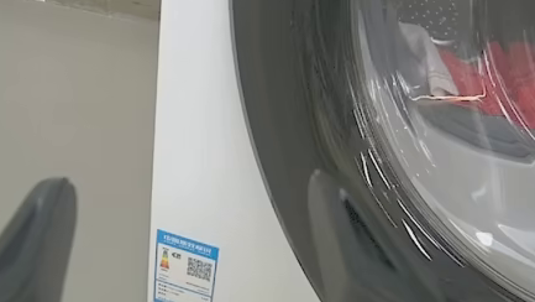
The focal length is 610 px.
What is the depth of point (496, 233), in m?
0.475
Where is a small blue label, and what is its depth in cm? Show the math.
Pixel: (187, 258)
Opposite edges: (153, 270), (214, 279)
Size in pixels = √((214 - 153)² + (279 - 270)²) = 62 px
True size ≈ 6.2 cm
Depth = focal length × true size / size in pixels = 610 × 6.2 / 62 = 61.0 cm
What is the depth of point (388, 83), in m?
0.443
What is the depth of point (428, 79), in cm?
44.1
